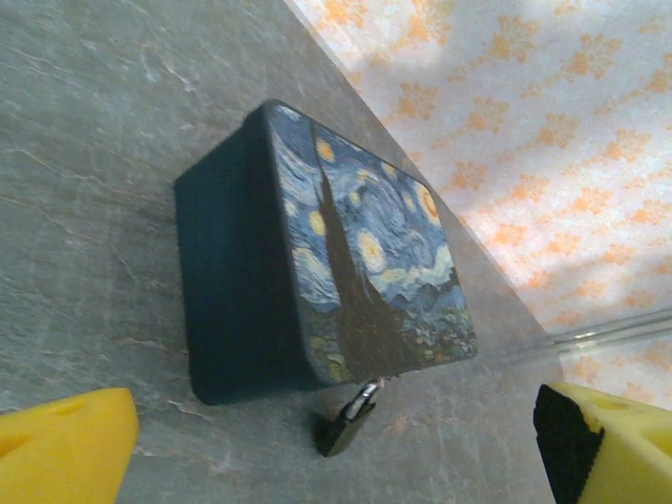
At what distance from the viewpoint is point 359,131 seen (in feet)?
1.444

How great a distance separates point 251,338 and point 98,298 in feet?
0.219

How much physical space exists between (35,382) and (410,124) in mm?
500

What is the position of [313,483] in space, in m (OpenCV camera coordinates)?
(-0.009, 0.125, 0.222)

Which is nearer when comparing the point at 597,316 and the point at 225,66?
the point at 225,66

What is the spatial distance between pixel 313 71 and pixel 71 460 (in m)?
0.397

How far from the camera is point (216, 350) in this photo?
0.585 ft

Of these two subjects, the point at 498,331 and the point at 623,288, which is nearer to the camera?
the point at 498,331

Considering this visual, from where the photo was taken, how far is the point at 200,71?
272 millimetres

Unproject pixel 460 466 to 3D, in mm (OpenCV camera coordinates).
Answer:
(111, 183, 351)

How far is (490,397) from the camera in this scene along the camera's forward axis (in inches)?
17.96

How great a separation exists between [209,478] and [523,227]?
61.3 centimetres

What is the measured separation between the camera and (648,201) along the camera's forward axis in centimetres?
59.4

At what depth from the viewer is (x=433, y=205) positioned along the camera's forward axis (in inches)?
11.96

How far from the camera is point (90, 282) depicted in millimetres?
170

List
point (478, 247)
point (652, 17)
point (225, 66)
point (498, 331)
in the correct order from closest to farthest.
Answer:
point (225, 66) → point (652, 17) → point (498, 331) → point (478, 247)

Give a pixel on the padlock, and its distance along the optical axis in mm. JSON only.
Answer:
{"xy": [347, 419], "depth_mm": 220}

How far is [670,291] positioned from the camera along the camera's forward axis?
2.379 ft
